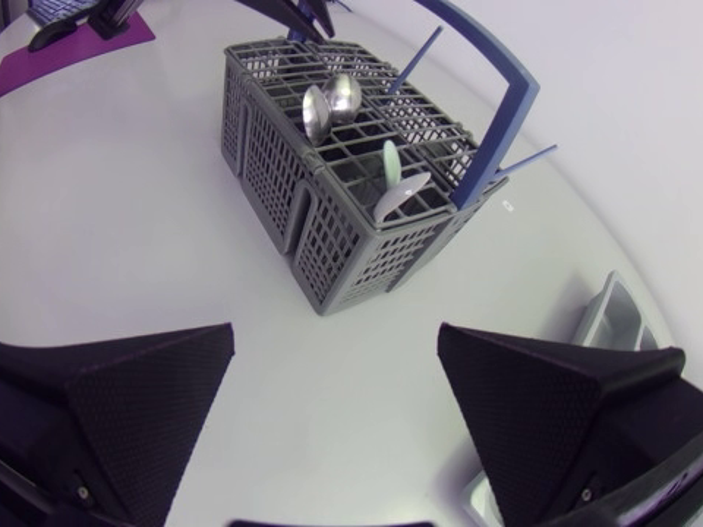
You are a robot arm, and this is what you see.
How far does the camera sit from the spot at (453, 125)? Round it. 25cm.
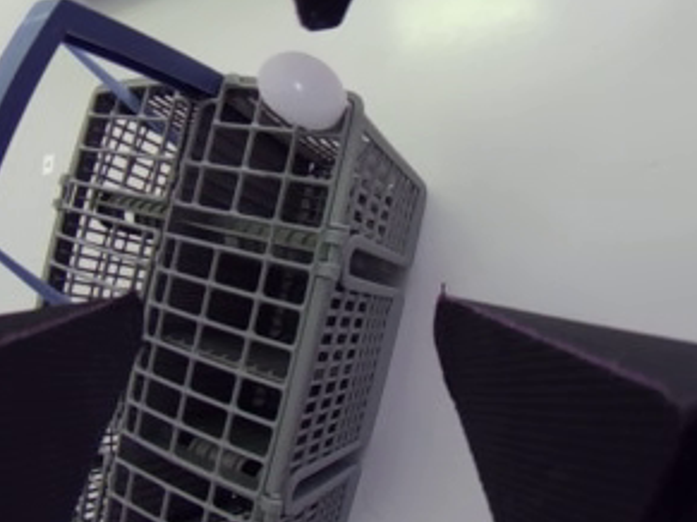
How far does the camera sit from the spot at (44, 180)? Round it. 42cm.
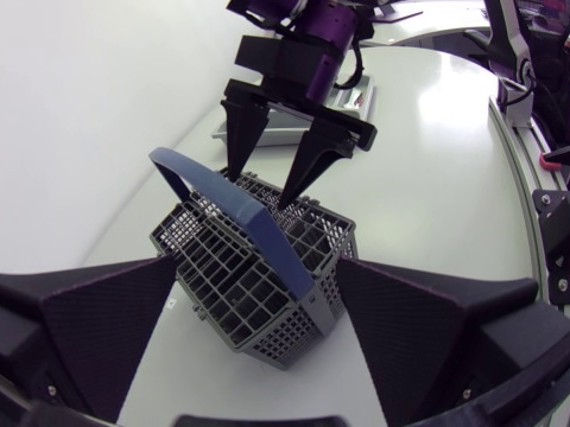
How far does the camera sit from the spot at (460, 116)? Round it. 44cm.
